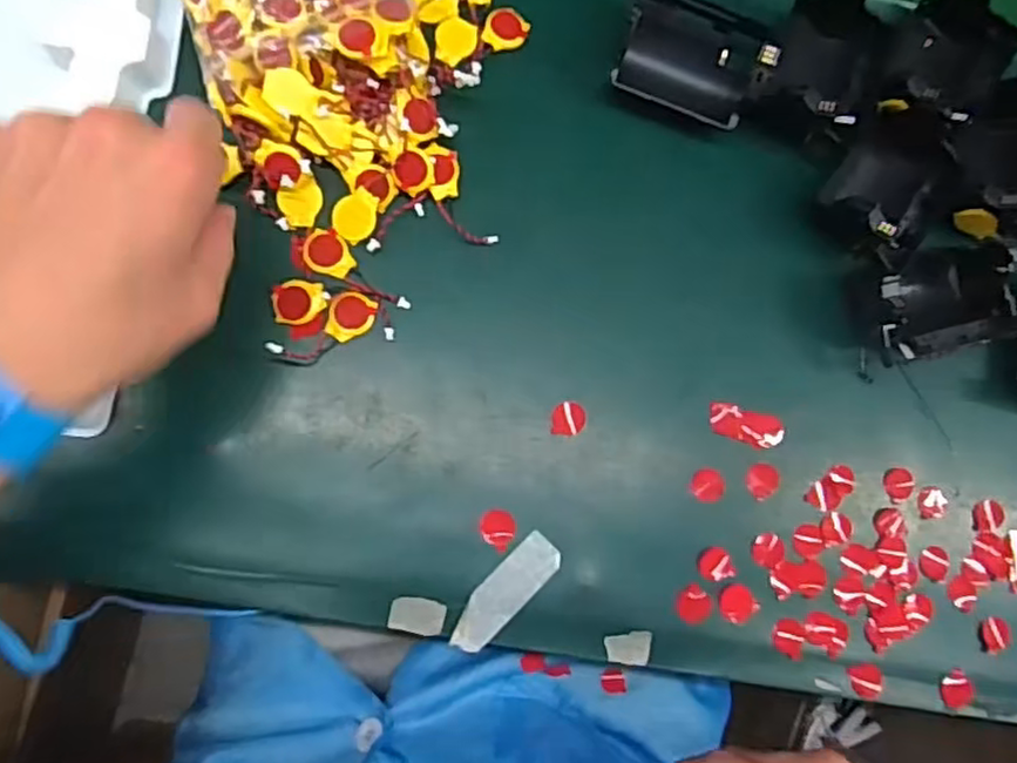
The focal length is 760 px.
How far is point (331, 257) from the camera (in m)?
0.346
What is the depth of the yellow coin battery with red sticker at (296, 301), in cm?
34.3
